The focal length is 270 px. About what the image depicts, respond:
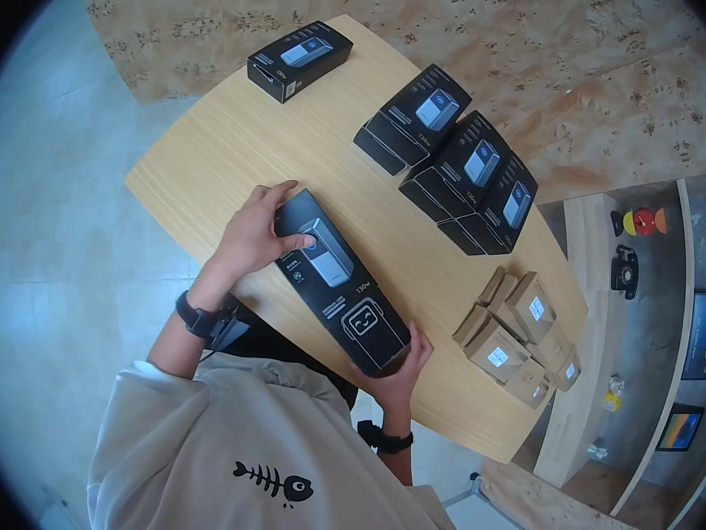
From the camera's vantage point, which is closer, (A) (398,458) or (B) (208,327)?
(B) (208,327)

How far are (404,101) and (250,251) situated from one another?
1.017ft

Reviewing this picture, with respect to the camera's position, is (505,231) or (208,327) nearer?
(208,327)

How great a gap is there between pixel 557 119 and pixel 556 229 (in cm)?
57.4

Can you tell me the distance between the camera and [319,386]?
49.7 centimetres

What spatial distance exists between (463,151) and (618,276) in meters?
1.071

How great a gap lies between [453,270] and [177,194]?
52.4cm

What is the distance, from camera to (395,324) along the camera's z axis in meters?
0.412

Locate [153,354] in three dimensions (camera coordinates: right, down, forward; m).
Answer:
(-0.263, 0.114, 0.271)

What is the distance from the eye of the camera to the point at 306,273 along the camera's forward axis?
0.376m

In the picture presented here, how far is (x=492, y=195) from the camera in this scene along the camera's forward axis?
0.398m

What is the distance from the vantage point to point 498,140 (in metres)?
0.412

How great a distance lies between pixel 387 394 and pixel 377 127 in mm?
430

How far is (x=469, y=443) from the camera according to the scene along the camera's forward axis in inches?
21.50

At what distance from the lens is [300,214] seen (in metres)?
0.379

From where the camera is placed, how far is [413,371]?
16.09 inches

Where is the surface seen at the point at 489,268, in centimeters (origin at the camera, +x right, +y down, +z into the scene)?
(30.1, 0.6, 54.9)

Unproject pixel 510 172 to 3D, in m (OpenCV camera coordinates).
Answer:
(0.286, -0.172, 0.415)

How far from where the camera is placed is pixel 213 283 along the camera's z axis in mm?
285

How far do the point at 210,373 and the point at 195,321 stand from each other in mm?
171
